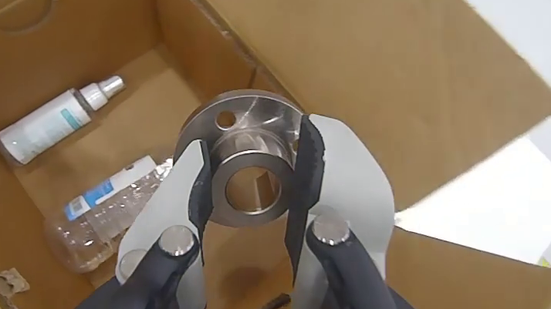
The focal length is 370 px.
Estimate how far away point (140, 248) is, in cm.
8.9
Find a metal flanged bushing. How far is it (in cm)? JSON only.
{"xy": [248, 130], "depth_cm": 12.4}
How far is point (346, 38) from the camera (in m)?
0.244
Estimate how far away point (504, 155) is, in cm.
46.1
